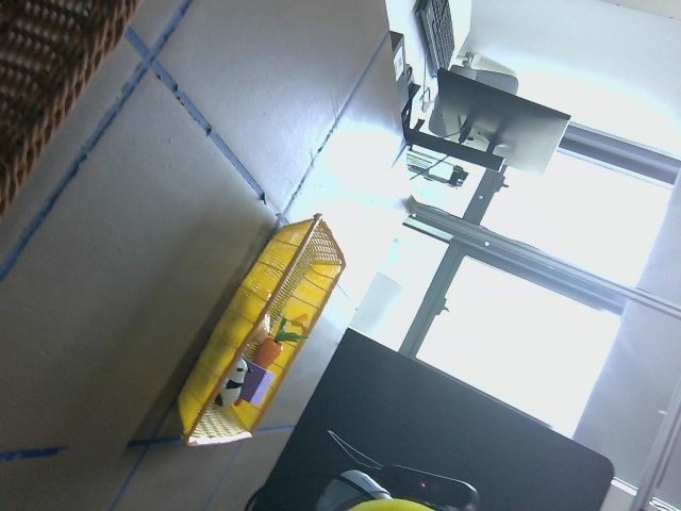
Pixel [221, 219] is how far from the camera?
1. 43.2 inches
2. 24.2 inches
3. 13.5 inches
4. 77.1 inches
2. 24.2 inches
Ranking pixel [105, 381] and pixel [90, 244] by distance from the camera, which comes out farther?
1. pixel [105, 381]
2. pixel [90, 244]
1. pixel [105, 381]
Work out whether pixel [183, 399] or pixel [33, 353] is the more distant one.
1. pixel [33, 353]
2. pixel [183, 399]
2. pixel [183, 399]
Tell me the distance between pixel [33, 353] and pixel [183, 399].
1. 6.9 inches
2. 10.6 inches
2. 10.6 inches
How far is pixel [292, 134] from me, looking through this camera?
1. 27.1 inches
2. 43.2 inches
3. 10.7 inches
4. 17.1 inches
1. 27.1 inches
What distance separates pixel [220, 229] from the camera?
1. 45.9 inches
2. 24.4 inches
2. 24.4 inches
